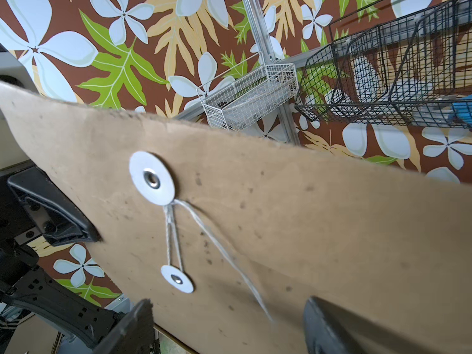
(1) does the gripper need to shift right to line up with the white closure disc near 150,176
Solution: No
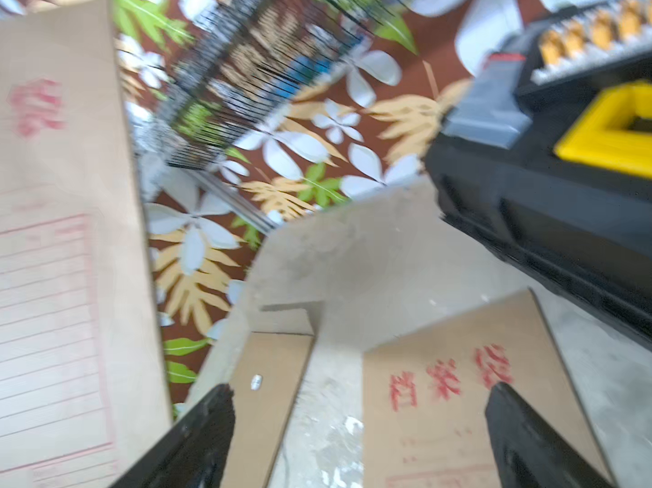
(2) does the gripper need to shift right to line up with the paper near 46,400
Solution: No
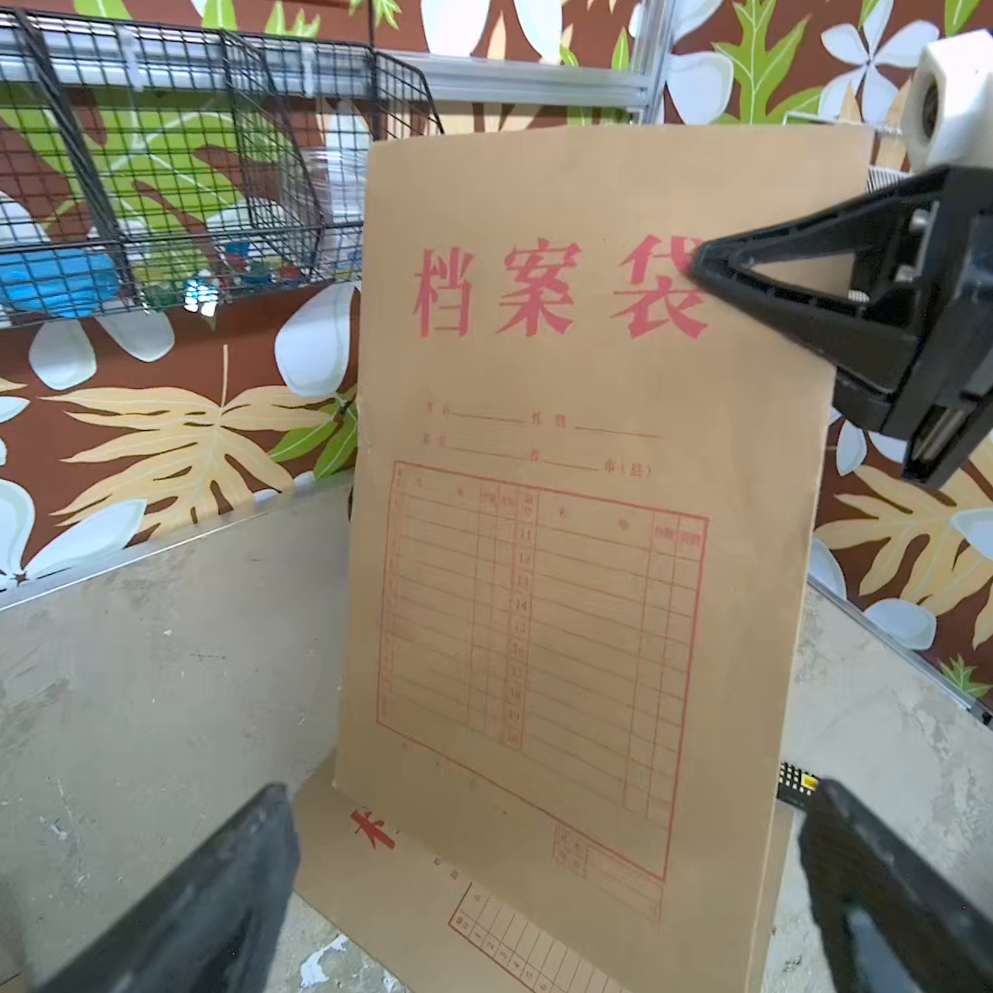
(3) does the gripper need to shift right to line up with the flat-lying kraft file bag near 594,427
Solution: Yes
